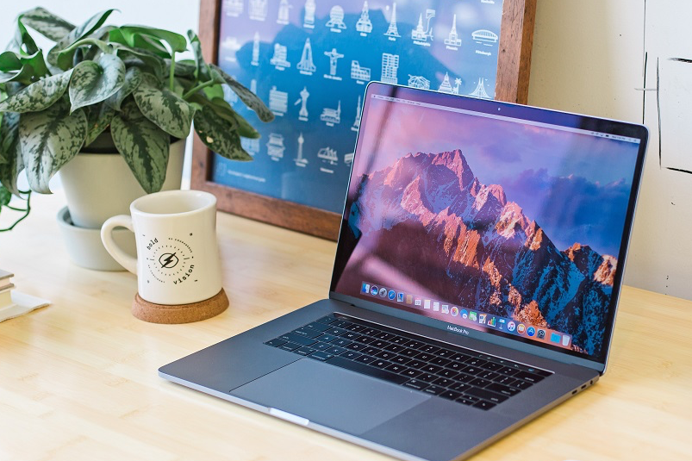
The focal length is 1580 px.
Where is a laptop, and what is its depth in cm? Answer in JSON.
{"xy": [448, 281], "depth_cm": 163.7}
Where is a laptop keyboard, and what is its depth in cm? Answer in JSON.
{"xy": [410, 361], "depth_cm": 156.4}
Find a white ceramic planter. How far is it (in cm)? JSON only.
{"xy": [103, 202], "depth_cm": 178.6}
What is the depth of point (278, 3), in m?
1.932
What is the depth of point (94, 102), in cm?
166.0
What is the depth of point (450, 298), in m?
1.634
